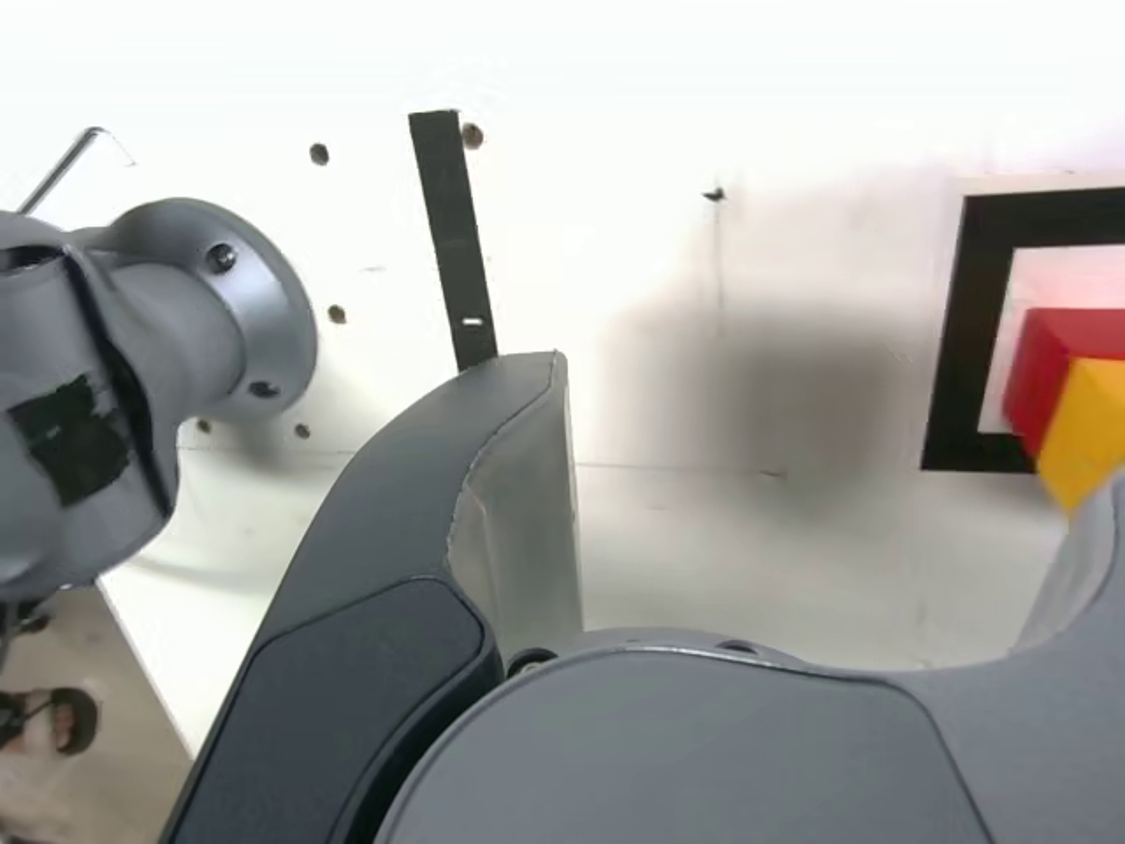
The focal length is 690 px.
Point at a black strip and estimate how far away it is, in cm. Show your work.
Position in the image: (452, 240)
Endpoints: (432, 242), (477, 234)
Size in the image = sqrt((477 - 432)**2 + (242 - 234)**2) = 46 px
Physical size ~ 1.9 cm
Depth = focal length * physical size / size in the image = 690 * 1.9 / 46 = 28.5 cm
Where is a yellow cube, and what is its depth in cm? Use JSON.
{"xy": [1094, 431], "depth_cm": 18.9}
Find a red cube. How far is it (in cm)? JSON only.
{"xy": [1055, 363], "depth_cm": 21.2}
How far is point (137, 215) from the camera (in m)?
0.28
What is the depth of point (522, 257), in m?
0.27
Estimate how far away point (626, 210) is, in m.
0.25
